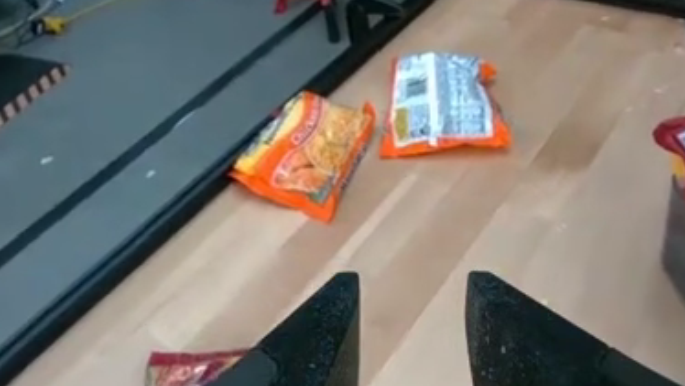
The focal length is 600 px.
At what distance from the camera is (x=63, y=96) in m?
2.365

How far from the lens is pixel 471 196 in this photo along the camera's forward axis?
532 mm

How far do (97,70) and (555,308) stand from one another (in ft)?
7.895

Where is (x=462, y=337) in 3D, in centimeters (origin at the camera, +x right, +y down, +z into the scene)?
(8.9, 10.6, 43.4)

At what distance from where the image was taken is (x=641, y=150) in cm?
53.8

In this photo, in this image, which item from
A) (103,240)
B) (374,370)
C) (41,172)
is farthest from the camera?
(41,172)

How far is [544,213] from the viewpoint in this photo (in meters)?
0.505

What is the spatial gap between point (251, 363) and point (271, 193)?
48.6cm

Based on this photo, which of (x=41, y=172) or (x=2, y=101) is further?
(x=2, y=101)

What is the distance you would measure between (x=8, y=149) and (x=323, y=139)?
200.8 centimetres

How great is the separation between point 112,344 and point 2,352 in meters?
0.083

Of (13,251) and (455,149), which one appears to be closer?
(455,149)

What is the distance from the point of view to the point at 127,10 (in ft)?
9.199

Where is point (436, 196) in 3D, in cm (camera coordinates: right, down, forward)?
(8.6, 0.3, 53.8)

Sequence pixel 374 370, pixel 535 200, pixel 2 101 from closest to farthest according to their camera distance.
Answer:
pixel 374 370 → pixel 535 200 → pixel 2 101

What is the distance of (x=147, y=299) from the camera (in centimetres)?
50.3

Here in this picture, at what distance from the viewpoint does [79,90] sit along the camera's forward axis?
7.808 ft

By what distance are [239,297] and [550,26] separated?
0.490 m

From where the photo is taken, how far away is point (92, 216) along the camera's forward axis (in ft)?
6.058

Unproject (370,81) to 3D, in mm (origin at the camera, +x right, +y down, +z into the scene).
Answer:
(33, -127, 676)

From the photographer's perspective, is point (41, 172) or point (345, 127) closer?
point (345, 127)

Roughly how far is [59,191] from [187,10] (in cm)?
114.2

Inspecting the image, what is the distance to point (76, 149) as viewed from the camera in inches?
82.97
